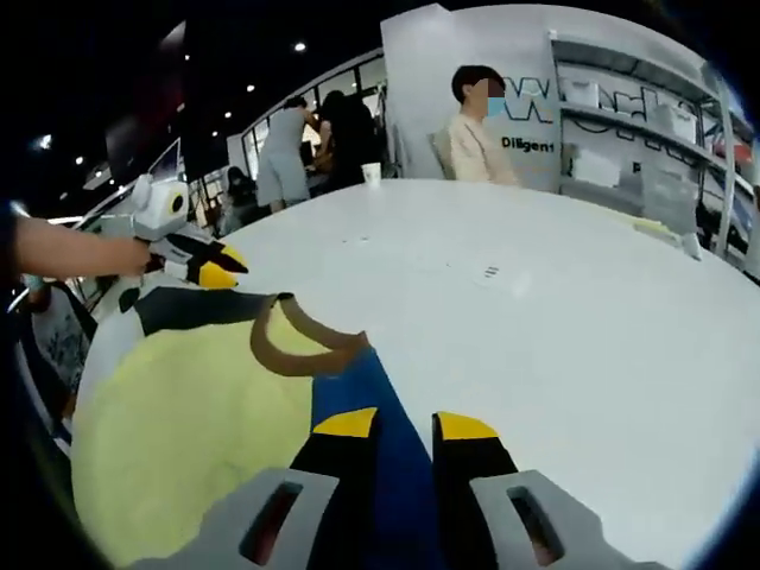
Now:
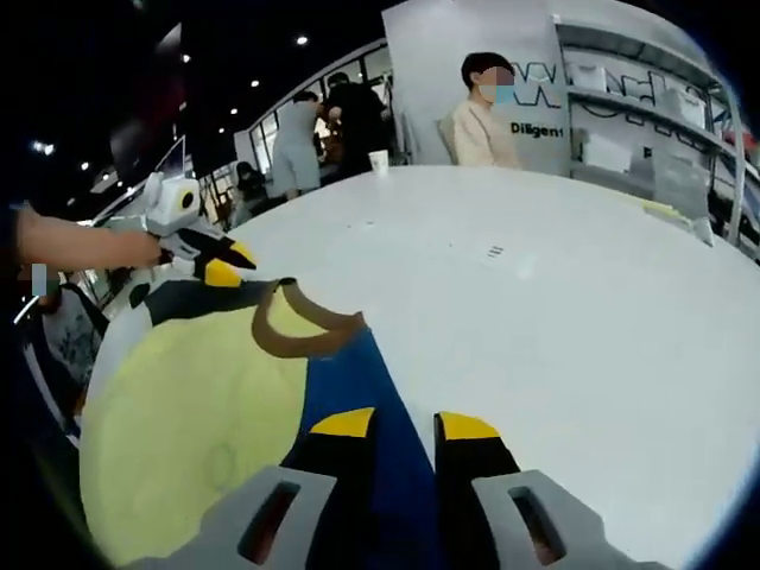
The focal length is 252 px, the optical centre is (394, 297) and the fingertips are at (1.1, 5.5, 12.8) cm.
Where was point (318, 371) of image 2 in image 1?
[324, 390]
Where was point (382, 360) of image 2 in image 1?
[387, 379]
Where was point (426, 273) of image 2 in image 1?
[424, 292]
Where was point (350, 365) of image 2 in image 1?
[356, 384]
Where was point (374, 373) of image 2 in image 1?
[380, 391]
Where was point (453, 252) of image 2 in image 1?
[449, 270]
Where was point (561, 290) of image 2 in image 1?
[555, 309]
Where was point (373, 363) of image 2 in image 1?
[379, 382]
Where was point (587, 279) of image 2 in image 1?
[579, 298]
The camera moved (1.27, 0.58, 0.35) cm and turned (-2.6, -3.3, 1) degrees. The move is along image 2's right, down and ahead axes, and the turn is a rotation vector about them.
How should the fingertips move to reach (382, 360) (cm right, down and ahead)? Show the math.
Match in image 1: (387, 379)
Lens distortion: small
Corrected for the turn = (387, 379) rotated by (2.6, 3.3, -1) degrees = (403, 367)
Disparity in x = 403 - 382 = 21 px
Pixels from centre = 403 - 394 = 9 px
Depth = (focal length · move right - pixels from centre · move ahead) / disparity = (252 · 1.27 - 9 · 0.35) / 21 = (320.04 - 3.15) / 21 = 316.89 / 21 = 15.1 cm
Right of the camera = (x - centre x) · depth / focal length = (382 - 394) · 15.1 / 252 = -0.7 cm
Down from the camera = (y - centre y) · depth / focal length = (360 - 297) · 15.1 / 252 = 3.8 cm
Offset = (right, down, depth) - fingertips = (-0.7, 3.8, 15.1) - (1.1, 5.5, 12.8) = (-1.8, -1.7, 2.3) cm
If I closed now, would that point be between the fingertips? no
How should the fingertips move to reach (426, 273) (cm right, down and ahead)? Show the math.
Match in image 1: (424, 292)
Lens distortion: too large to triangulate
Depth by eye ≈ 24.0 cm
Right of the camera ≈ 3.2 cm
Down from the camera ≈ -2.2 cm
Offset = (right, down, depth) - fingertips = (3.2, -2.2, 24.0) - (1.1, 5.5, 12.8) = (2.1, -7.7, 11.2) cm
If I closed now, would that point be between the fingertips? no
